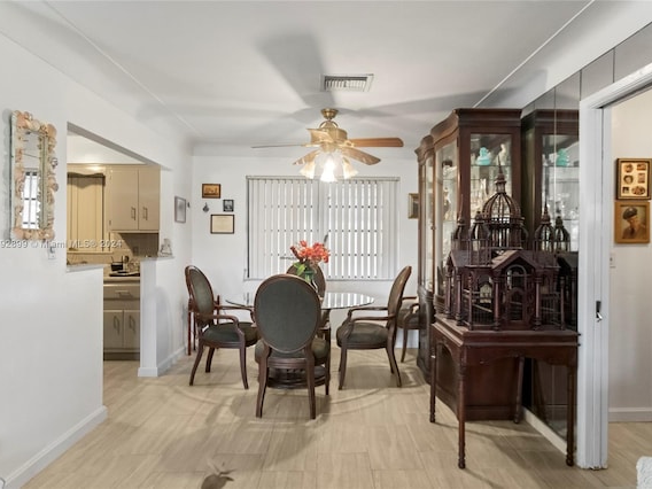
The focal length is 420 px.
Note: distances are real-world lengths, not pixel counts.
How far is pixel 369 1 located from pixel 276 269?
12.4 feet

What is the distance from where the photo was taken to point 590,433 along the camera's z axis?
2329 millimetres

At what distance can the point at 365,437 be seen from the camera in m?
2.75

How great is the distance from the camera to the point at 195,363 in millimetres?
3797

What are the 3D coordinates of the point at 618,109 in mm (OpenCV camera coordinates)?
(2137, -986, 2965)

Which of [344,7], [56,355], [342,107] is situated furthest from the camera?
[342,107]

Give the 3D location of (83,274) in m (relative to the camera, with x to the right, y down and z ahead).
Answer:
(-1.62, 0.20, 2.85)

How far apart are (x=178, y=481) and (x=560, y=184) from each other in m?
2.81

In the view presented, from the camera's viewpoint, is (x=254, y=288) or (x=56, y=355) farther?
(x=254, y=288)

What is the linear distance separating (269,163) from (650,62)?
13.4 feet

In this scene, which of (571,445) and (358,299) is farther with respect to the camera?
(358,299)

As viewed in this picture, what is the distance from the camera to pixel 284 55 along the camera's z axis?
8.61ft

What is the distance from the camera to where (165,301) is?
4282 mm

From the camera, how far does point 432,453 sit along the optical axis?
2527 mm

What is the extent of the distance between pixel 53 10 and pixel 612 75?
9.46 ft

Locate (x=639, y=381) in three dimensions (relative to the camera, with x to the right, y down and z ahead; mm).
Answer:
(2300, 1005, 2963)

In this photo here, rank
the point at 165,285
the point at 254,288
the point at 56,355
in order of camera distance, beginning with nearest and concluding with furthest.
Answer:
the point at 56,355, the point at 165,285, the point at 254,288

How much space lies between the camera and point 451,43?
2.41m

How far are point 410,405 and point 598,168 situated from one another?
2.16 m

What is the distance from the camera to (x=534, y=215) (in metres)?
2.82

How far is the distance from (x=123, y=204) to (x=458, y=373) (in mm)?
4047

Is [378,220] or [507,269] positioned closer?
[507,269]

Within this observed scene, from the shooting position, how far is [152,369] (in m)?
4.06
